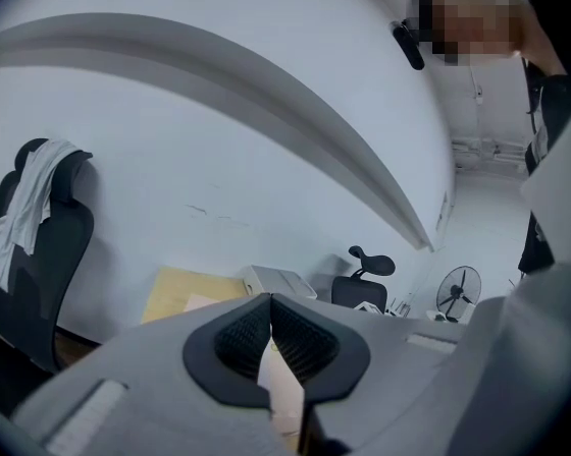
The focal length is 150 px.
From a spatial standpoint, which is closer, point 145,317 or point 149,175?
point 145,317

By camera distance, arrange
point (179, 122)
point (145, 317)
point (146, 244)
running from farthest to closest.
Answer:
point (146, 244)
point (179, 122)
point (145, 317)

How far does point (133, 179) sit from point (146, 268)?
348mm

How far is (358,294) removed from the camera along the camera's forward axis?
0.86 meters

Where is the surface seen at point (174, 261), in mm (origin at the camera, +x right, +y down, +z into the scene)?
(-437, 138, 518)

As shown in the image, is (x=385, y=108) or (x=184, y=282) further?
(x=385, y=108)

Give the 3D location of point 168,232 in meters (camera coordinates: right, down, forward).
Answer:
(-0.432, 0.021, 0.480)

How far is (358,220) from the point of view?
0.96 meters

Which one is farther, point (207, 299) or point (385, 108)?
point (385, 108)

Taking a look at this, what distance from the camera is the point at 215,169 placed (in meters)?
0.50

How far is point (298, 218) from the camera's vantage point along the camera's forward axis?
0.73m

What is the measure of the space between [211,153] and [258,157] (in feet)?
0.59

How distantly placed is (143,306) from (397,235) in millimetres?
1969

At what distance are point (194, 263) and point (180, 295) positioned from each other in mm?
160

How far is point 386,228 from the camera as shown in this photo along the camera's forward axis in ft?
3.95

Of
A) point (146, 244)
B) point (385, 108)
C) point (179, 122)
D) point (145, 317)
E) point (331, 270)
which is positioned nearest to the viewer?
point (145, 317)

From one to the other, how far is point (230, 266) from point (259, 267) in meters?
0.13

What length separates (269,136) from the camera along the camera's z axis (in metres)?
0.55

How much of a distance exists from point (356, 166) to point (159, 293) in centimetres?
108.8

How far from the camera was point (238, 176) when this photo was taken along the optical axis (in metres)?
0.54

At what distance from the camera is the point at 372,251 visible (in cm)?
118.3

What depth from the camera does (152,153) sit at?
1.234 feet

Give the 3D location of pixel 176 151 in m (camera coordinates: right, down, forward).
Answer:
(-0.369, -0.264, 0.415)
